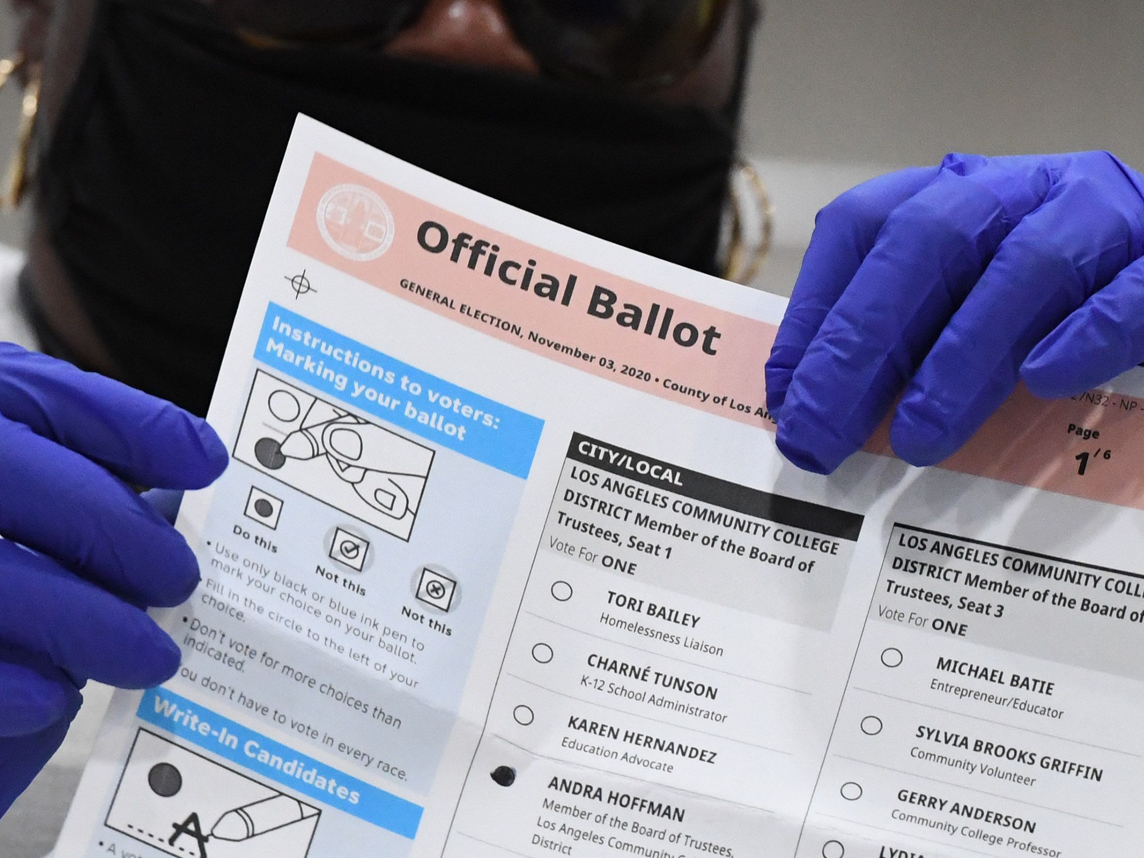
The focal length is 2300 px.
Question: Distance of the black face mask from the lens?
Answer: 20.5 inches

